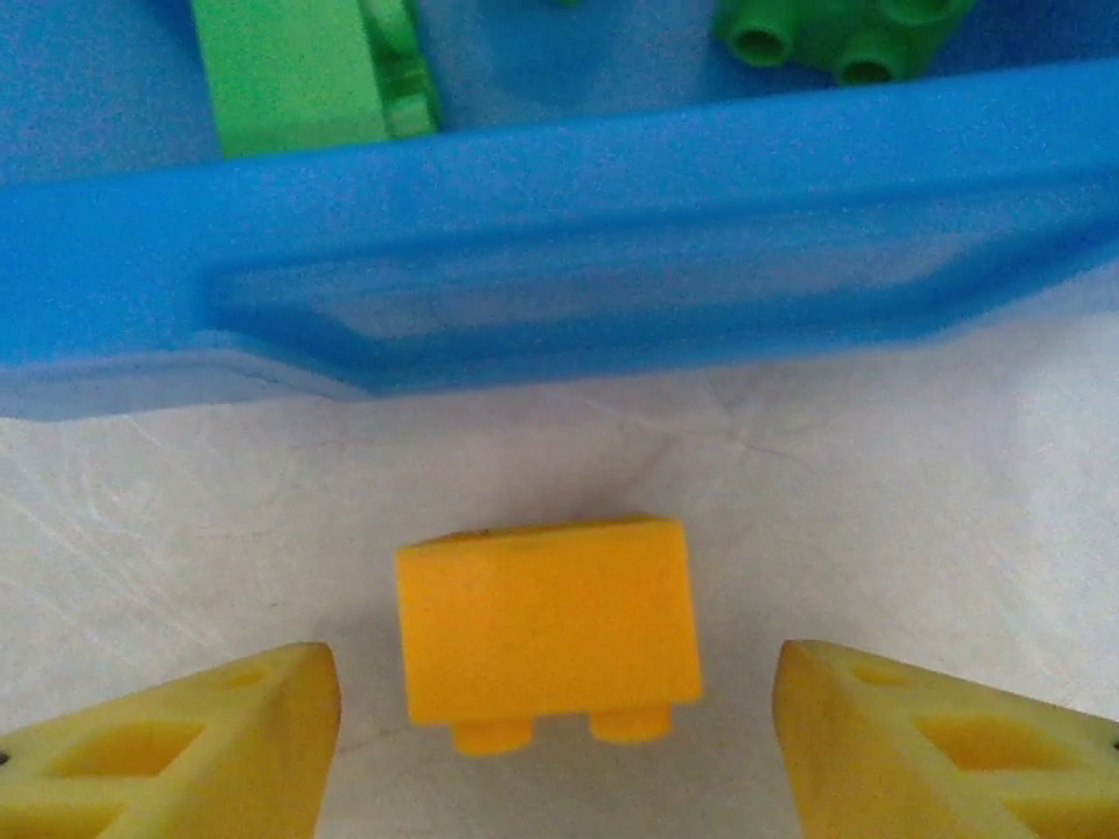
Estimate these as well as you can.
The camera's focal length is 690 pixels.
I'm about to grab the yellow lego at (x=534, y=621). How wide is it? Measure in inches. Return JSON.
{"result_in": 0.8}
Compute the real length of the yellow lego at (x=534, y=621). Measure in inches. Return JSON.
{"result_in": 1.2}
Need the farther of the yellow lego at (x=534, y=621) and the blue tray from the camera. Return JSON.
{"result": "yellow lego"}
